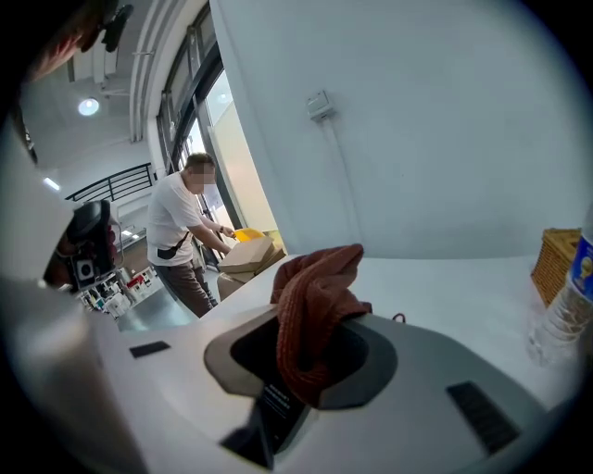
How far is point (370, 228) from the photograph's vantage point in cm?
45.5

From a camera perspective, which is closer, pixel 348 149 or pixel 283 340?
pixel 283 340

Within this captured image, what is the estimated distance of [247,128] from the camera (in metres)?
0.53

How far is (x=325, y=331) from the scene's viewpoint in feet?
0.24

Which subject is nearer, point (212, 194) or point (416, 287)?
point (416, 287)

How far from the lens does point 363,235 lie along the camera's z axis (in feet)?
1.57

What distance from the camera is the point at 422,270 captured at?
258 millimetres

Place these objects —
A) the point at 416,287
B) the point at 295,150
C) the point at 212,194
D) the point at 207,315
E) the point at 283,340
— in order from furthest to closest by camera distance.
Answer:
1. the point at 212,194
2. the point at 295,150
3. the point at 207,315
4. the point at 416,287
5. the point at 283,340

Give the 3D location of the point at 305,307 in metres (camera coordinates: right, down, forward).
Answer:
(0.004, 0.044, 0.080)

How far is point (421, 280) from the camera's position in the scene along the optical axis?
239 millimetres

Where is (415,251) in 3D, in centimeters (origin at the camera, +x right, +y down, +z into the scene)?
(39.5, 5.1, 39.1)

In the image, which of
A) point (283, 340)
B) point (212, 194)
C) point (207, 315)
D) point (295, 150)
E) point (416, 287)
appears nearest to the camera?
point (283, 340)

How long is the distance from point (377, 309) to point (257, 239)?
599mm

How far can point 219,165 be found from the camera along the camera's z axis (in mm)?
1251

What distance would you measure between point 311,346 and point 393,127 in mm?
507

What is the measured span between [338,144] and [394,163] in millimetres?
182

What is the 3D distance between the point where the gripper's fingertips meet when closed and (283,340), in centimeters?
3.9

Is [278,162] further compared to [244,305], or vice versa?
[278,162]

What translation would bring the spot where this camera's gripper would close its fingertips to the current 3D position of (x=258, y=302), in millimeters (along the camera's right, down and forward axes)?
(-106, 135, 261)

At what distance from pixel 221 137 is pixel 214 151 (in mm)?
179

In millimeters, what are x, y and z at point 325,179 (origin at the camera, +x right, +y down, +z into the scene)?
(95, -203, 470)

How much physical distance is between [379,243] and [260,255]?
1.537 feet

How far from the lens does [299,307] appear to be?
7.9 centimetres

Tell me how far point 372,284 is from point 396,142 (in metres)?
0.40

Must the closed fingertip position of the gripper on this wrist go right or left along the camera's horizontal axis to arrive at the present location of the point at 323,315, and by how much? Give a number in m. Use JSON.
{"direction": "right", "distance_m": 0.022}

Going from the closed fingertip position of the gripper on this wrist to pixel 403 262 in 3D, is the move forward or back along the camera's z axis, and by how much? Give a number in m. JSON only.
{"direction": "forward", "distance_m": 0.203}

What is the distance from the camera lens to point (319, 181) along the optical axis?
48.7 cm
